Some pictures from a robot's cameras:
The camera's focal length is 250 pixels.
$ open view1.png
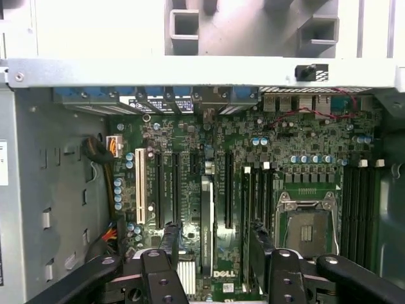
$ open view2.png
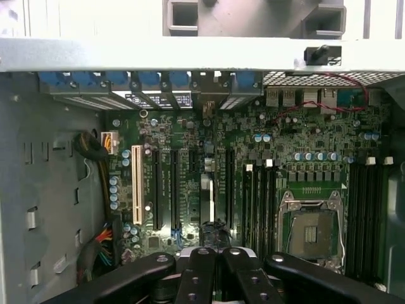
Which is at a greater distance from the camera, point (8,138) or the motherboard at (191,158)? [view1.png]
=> The farther one is the motherboard at (191,158).
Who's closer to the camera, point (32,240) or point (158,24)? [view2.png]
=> Point (32,240) is nearer.
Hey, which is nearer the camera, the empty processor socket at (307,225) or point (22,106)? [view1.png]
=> Point (22,106), by the look of it.
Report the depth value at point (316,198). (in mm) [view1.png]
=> Its depth is about 303 mm.
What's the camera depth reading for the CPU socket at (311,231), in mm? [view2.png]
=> The depth is 288 mm.
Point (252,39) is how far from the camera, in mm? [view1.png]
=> Maybe 306 mm.
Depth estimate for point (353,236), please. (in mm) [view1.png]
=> I'd say 307 mm.
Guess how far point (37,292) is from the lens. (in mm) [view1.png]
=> I'd estimate 167 mm.
